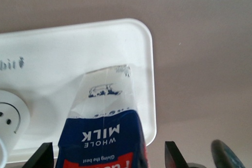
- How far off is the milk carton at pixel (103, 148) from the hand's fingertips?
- Roughly 30 millimeters.
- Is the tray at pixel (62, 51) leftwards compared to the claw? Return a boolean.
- True
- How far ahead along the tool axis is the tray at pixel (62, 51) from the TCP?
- Roughly 114 millimeters.
